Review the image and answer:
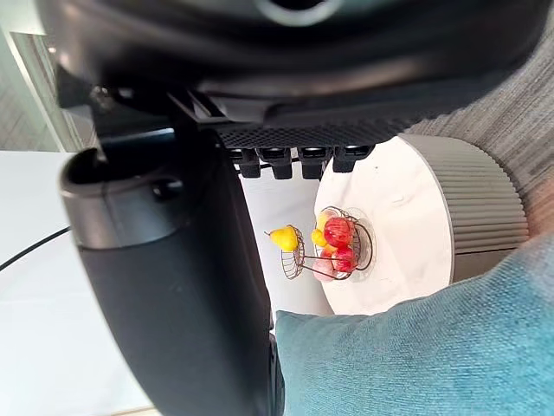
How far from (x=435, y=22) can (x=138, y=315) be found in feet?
0.253

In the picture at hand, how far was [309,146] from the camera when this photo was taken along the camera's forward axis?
0.278 feet

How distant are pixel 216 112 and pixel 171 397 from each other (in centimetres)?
7.1

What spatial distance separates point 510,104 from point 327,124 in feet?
2.702

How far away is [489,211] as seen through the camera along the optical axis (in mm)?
550

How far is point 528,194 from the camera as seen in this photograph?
592mm

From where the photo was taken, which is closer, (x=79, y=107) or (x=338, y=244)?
(x=79, y=107)

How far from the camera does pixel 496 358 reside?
0.159m

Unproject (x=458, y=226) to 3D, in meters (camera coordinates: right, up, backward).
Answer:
(0.340, -0.030, -0.507)

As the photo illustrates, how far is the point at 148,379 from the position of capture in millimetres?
63

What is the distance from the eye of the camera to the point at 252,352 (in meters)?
0.071

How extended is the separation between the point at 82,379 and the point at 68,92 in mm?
1016

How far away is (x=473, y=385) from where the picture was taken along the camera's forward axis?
0.164 meters

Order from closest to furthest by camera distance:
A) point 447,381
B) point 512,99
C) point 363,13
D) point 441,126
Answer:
1. point 363,13
2. point 447,381
3. point 512,99
4. point 441,126

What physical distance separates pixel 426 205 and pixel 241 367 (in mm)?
568

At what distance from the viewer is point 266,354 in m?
0.078

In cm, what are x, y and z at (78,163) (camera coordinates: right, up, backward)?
(-4.2, 1.0, -5.2)

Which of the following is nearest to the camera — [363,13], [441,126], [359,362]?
[363,13]

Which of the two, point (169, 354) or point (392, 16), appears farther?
point (169, 354)

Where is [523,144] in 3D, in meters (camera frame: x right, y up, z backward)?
(0.564, 0.157, -0.606)

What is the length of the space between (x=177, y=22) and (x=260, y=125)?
2.6 centimetres

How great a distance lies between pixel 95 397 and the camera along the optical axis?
2.360 ft
